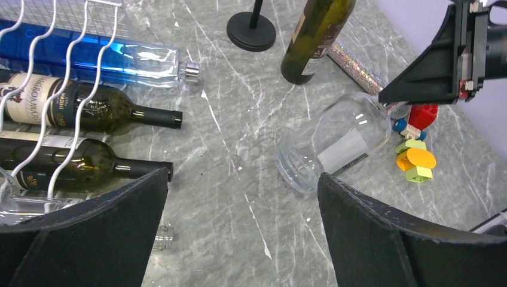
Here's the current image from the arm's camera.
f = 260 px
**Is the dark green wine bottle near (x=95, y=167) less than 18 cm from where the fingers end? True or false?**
false

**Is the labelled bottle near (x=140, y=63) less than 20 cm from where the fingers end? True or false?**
false

